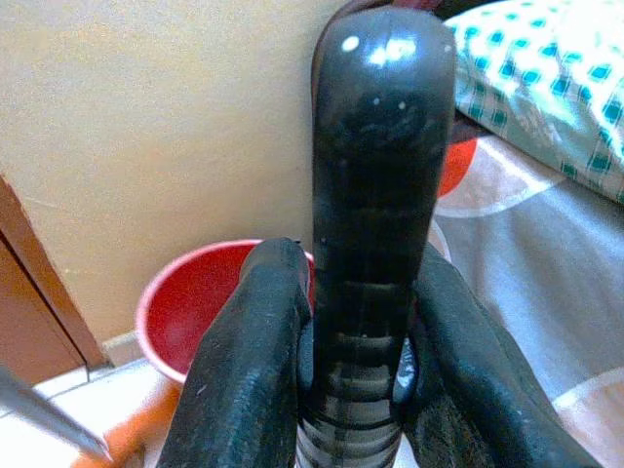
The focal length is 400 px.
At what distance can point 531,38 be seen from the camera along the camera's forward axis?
0.389 metres

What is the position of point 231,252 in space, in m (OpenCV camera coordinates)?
(-0.142, 0.042, 0.700)

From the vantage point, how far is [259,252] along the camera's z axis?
8.4 cm

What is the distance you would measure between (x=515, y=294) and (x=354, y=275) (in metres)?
0.438

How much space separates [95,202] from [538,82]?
573mm

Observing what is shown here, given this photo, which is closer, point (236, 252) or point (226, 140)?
point (226, 140)

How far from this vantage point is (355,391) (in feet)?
0.222

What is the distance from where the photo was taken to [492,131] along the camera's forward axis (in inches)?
17.40

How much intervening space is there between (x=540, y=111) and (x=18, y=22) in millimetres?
529

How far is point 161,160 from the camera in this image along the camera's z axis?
57.6cm

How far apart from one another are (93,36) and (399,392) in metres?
0.517

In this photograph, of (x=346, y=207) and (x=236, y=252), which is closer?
(x=346, y=207)

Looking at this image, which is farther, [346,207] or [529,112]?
[529,112]

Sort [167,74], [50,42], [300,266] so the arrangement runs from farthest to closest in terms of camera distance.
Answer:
[167,74] > [50,42] > [300,266]

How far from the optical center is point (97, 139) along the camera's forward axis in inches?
20.40

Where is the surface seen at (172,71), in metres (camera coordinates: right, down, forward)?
(-0.178, -0.199, 0.505)

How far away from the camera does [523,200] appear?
1.353ft

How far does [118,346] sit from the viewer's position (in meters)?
0.771

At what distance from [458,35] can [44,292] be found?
2.284 ft

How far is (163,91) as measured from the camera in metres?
0.516

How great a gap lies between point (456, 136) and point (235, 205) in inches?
15.01

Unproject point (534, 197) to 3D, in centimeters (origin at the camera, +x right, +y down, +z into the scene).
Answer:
(22.7, -3.1, 40.4)

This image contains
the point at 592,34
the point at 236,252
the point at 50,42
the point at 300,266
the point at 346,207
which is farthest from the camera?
the point at 236,252
